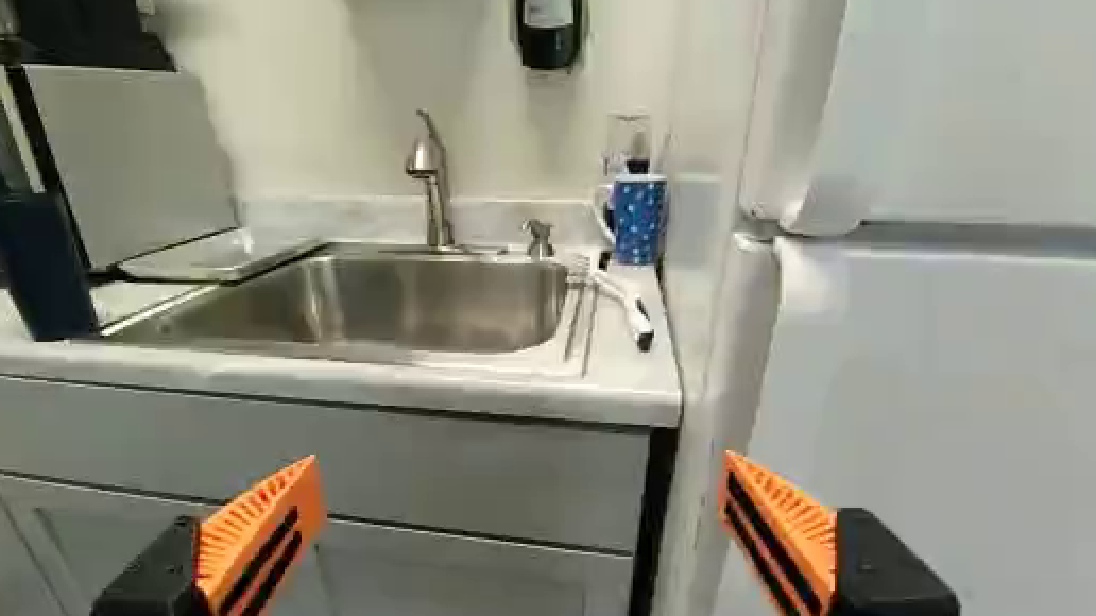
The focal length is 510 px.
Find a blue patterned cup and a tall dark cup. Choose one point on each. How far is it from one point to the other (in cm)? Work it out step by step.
Blue patterned cup: at (636, 217), depth ≈ 82.0 cm
Tall dark cup: at (37, 268), depth ≈ 59.2 cm
Gap across the image ≈ 76.8 cm
Depth gap = 82.0 − 59.2 = 22.8 cm
Distance = √(gap across the image² + depth gap²) = √(76.8² + 22.8²) = 80.1 cm
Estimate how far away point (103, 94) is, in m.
0.797
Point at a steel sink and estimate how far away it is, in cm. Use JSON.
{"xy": [389, 304], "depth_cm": 100.0}
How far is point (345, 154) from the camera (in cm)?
106.2
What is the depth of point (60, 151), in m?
0.739
